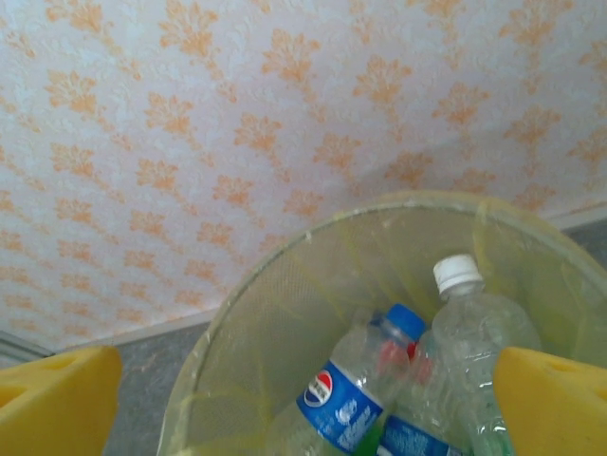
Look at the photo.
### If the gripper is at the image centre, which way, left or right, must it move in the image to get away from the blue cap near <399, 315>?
left

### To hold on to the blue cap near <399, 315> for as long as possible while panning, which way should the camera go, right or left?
right

